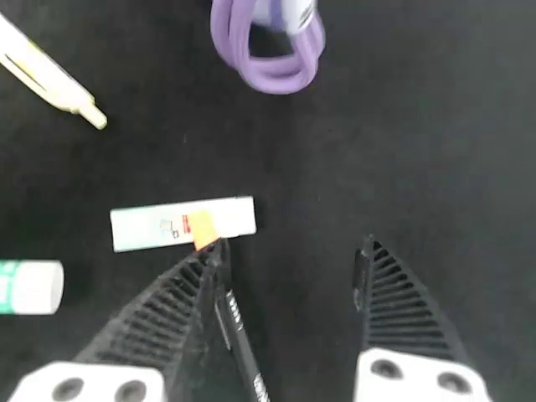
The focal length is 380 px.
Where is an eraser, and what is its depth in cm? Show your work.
Location: (182, 224)
Edges: (112, 231), (255, 216)
Apparent span = √((255 − 112)² + (231 − 216)²) = 144 px
Real span ≈ 6.2 cm
Depth = focal length × real span / apparent span = 380 × 6.2 / 144 = 16.4 cm
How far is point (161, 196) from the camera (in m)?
0.171
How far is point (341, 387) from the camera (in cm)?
18.0
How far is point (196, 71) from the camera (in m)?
0.185
